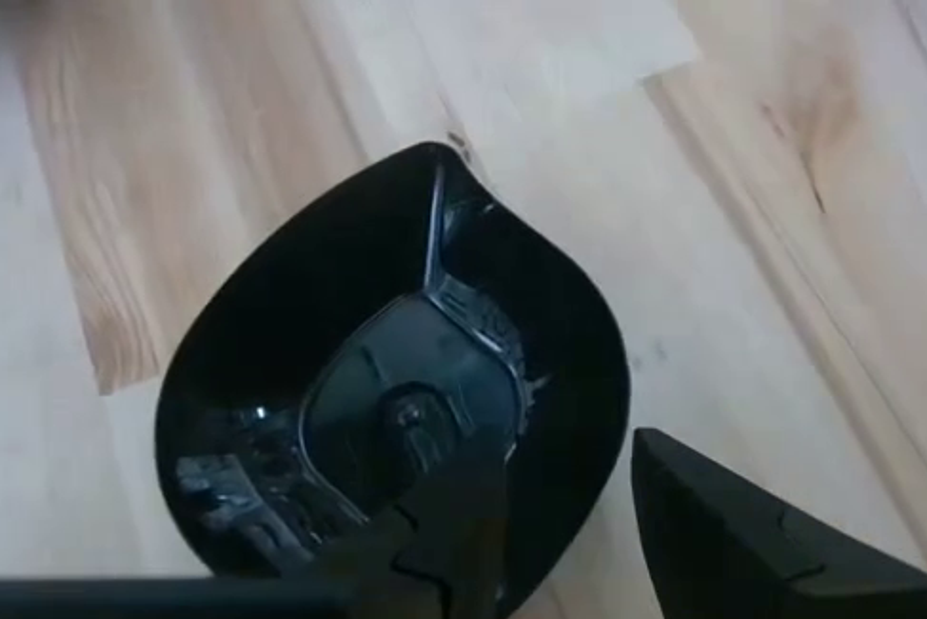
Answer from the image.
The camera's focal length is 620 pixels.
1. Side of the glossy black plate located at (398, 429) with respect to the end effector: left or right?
left
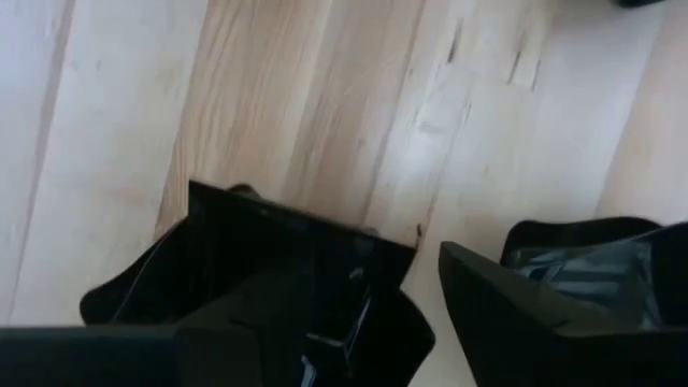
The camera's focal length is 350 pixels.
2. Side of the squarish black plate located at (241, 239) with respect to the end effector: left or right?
left
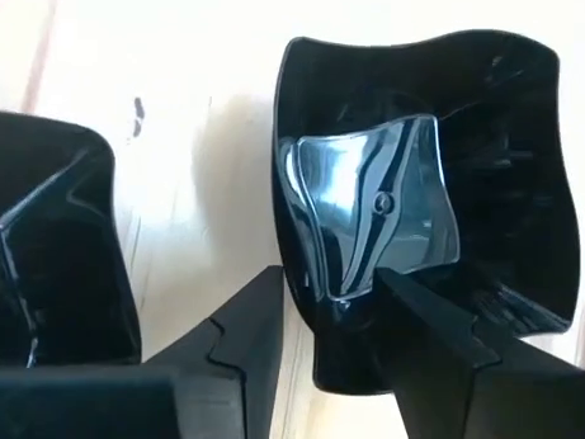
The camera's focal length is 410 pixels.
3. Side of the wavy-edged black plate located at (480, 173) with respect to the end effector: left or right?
right
